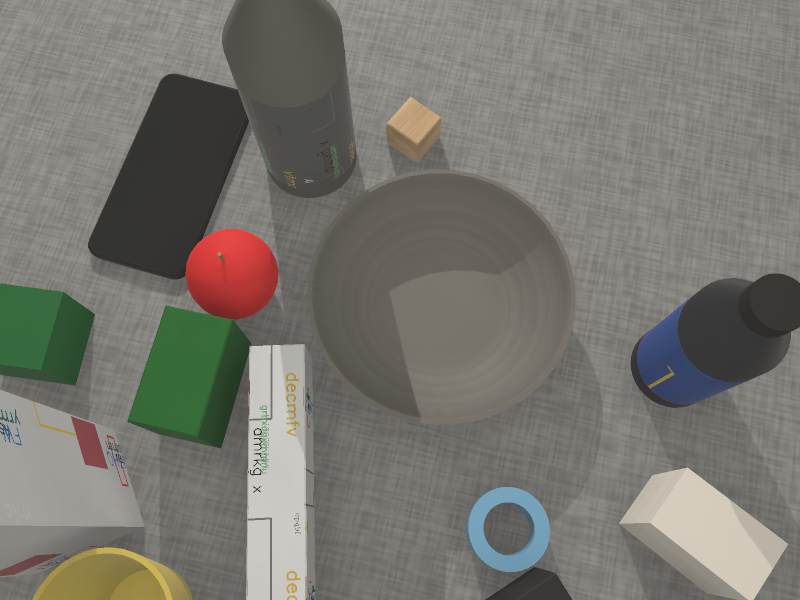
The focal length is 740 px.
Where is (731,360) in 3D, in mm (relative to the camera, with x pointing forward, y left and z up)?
(394, -177, -32)

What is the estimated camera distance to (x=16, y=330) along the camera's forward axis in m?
0.464

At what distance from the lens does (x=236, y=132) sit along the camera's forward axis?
55.5 cm

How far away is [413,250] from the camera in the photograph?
0.531 meters

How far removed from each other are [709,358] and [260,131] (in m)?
0.301

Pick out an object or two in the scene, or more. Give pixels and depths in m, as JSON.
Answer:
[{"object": "phone", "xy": [171, 177], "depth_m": 0.544}, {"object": "bottle", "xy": [717, 339], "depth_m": 0.393}]

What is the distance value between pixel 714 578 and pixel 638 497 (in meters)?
0.071

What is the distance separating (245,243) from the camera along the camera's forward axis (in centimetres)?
48.1

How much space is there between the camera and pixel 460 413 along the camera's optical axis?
1.542ft

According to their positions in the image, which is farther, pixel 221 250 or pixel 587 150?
pixel 587 150

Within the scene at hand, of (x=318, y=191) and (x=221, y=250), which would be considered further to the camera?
(x=318, y=191)

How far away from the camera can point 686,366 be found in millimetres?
426

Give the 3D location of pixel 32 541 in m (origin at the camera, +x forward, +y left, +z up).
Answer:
(0.365, 0.182, -0.120)

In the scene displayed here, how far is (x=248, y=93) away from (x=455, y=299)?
197 millimetres

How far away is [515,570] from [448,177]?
26.2cm

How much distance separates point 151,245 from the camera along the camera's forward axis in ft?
1.731

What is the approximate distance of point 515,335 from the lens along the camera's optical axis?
1.663 feet

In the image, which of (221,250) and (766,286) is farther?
(221,250)
